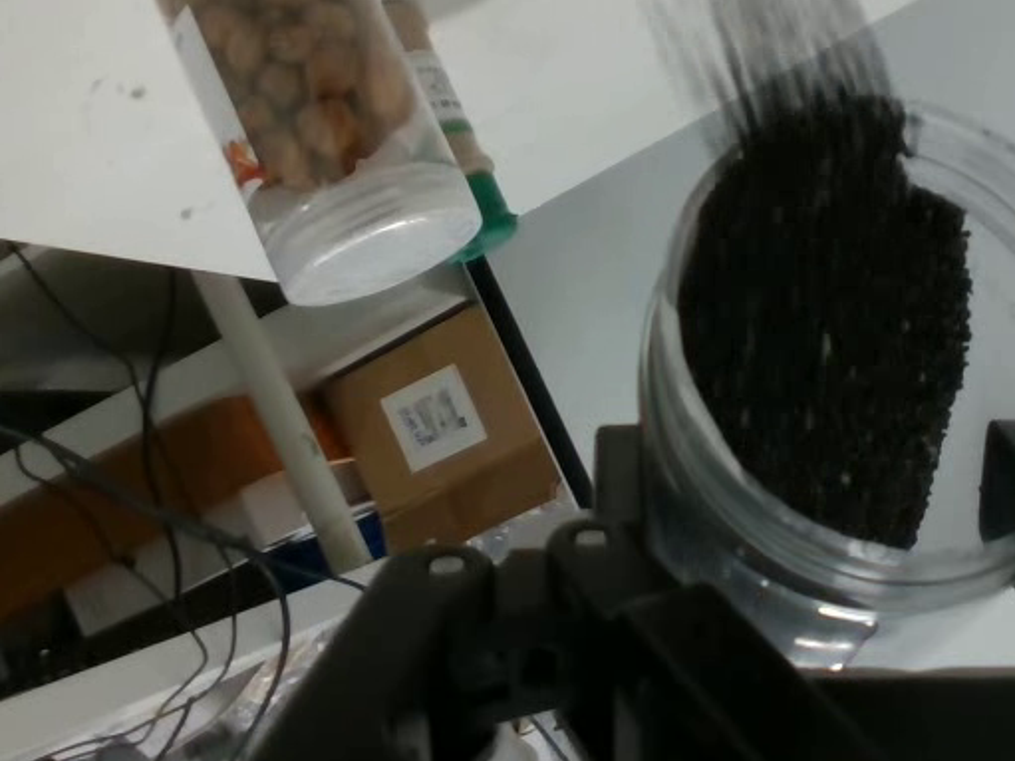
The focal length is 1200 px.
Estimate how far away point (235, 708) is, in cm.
124.3
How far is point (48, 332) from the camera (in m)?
1.540
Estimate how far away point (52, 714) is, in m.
0.754
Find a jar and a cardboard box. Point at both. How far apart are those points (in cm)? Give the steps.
Jar: at (360, 203), depth ≈ 34.5 cm
Cardboard box: at (434, 418), depth ≈ 138.9 cm
Gap in the image plane ≈ 20.7 cm
Depth gap = 138.9 − 34.5 = 104.4 cm
Total distance = √(gap in the image plane² + depth gap²) = √(20.7² + 104.4²) = 106.4 cm
